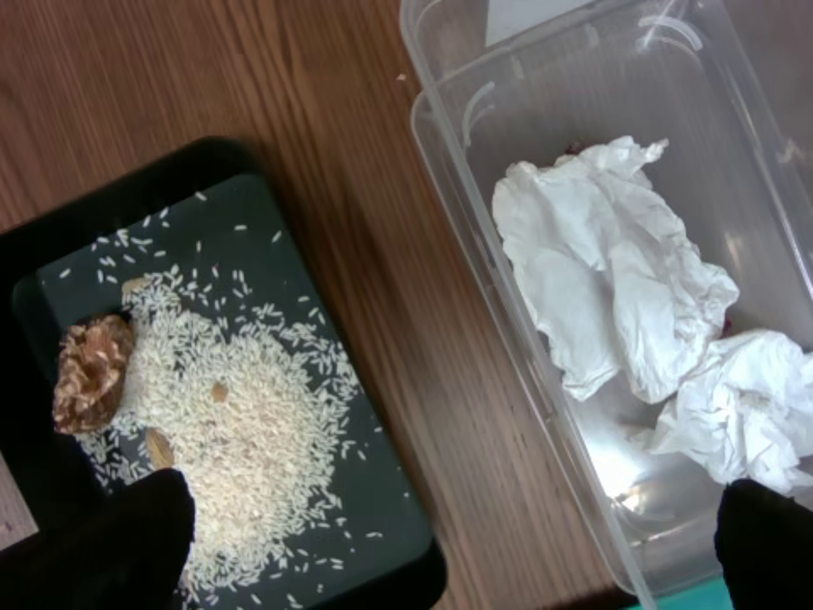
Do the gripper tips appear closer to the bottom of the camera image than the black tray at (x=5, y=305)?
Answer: Yes
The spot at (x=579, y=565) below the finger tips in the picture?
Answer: Yes
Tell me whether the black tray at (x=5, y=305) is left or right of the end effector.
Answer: Left
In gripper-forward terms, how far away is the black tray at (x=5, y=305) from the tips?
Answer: 20.6 cm
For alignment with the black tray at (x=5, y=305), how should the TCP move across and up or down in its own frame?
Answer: Left: 25.7 cm, down: 6.3 cm
